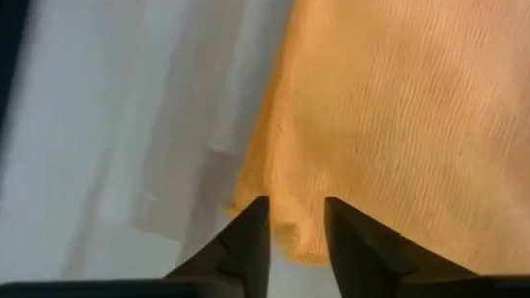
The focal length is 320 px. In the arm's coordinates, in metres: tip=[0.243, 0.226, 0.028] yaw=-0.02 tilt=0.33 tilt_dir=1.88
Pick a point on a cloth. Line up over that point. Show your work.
Cloth: pixel (422, 123)
Spot straight below the gripper: (306, 192)
Gap right in the image ~ 0.051 m
Gap up in the image ~ 0.031 m
Image right, in the arm's axes = (cos(yaw), sin(yaw)) = (cos(-0.02), sin(-0.02)) = (1.000, -0.020)
Image up, in the arm's axes = (-sin(yaw), cos(yaw)) = (0.020, 1.000)
Move = gap right * image right + gap up * image up = 0.051 * (1.000, -0.020) + 0.031 * (0.020, 1.000) = (0.052, 0.030) m
Target = tip + move = (0.243, 0.226) + (0.052, 0.030) = (0.295, 0.256) m
Distance to move = sqrt(0.052**2 + 0.030**2) = 0.060 m
Already lined up (within 0.02 m)? 0.060 >= 0.02, so no
